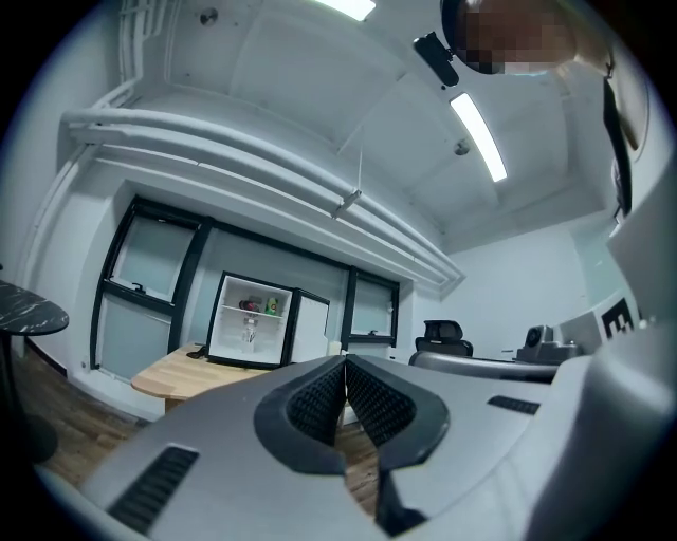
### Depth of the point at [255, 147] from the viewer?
0.78 metres.

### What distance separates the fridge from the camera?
0.82 metres.

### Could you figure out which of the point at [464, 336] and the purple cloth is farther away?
I can't answer that: there isn't a purple cloth in the photo.

